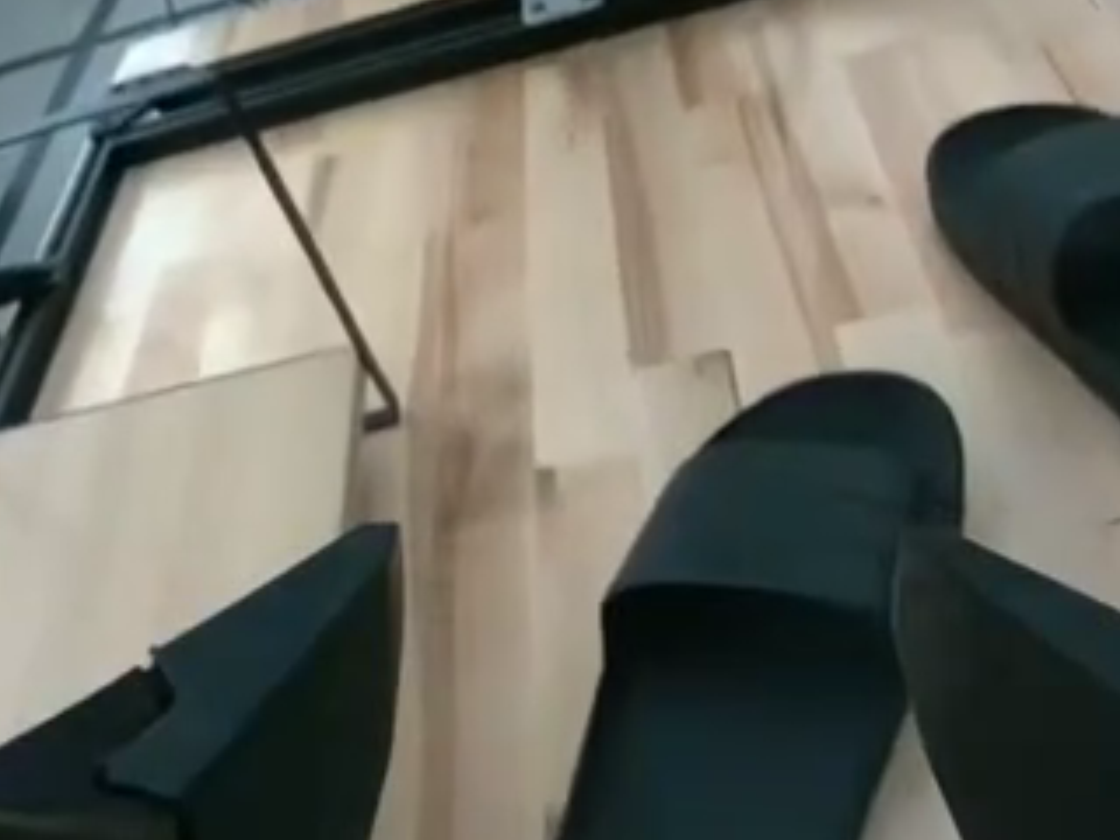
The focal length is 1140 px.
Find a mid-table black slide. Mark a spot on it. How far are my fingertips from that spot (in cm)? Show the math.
Where the fingertips would meet: pixel (654, 573), depth ≈ 11.0 cm
Mid-table black slide: pixel (768, 607), depth ≈ 34.4 cm
Ahead = object depth - fingertip depth = 34.4 - 11.0 = 23.4 cm
Right of the fingertips ≈ 5.6 cm
Down from the fingertips ≈ 5.1 cm
Total distance = √(ahead² + right² + down²) = √(23.4² + 5.6² + 5.1²) = 24.6 cm
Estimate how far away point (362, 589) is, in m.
0.088
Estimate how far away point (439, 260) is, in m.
0.586
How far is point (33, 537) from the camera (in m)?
0.458
